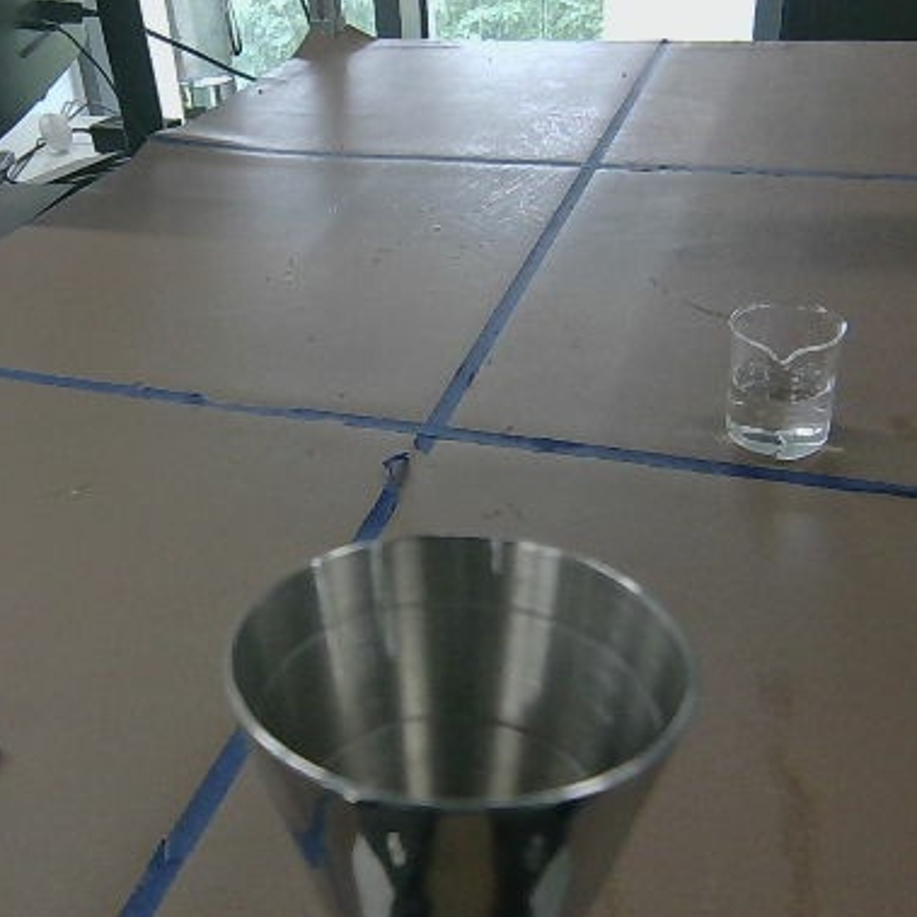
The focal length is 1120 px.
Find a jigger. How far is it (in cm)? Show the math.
Pixel: (456, 816)
Opposite edges: (257, 762), (661, 762)
Size in pixels = 661 - 257 = 404 px
Actual size: about 6.0 cm
Depth = focal length * actual size / size in pixels = 1120 * 6.0 / 404 = 16.6 cm
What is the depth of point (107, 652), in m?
0.441
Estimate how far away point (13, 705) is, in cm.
42.0
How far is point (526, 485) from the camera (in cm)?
51.5
